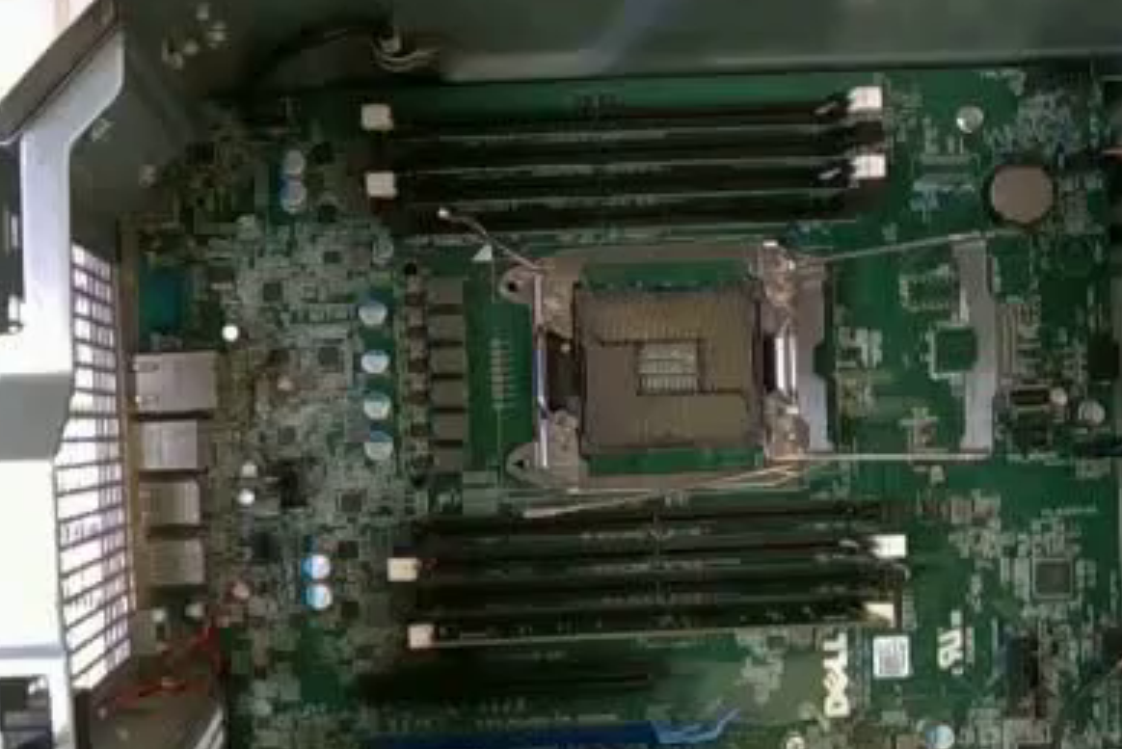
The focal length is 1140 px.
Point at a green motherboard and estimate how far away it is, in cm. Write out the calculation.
Pixel: (487, 310)
Opposite edges: (197, 550), (1116, 534)
Size in the image = sqrt((1116 - 197)^2 + (550 - 534)^2) = 919 px
Physical size: about 29.3 cm
Depth = focal length * physical size / size in the image = 1140 * 29.3 / 919 = 36.3 cm
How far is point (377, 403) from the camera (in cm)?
35.5
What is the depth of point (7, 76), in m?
0.21
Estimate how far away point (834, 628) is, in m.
0.36
